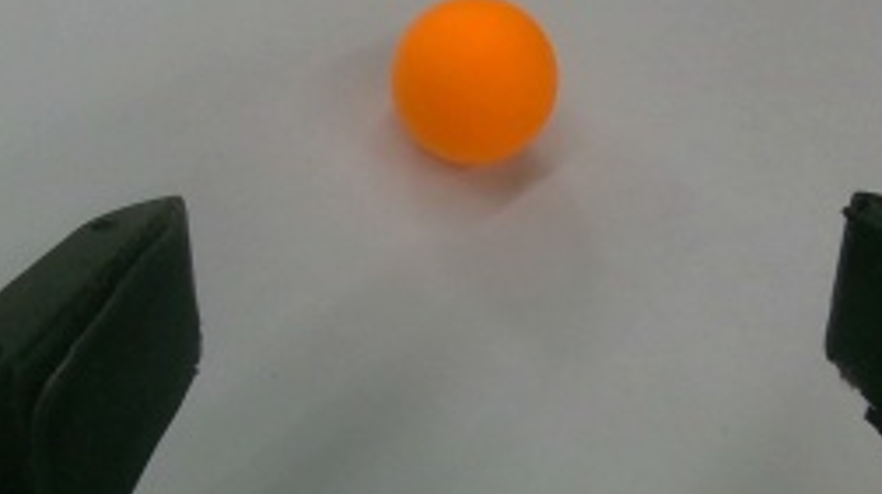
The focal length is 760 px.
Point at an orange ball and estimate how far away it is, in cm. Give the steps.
Pixel: (477, 57)
Edge pixels: (393, 80), (558, 80)
Span in the image = 558 - 393 = 165 px
Actual span ≈ 3.8 cm
Distance from the camera = focal length × actual span / span in the image = 760 × 3.8 / 165 = 17.5 cm
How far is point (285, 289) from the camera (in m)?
0.17
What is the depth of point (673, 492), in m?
0.15
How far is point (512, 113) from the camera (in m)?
0.17
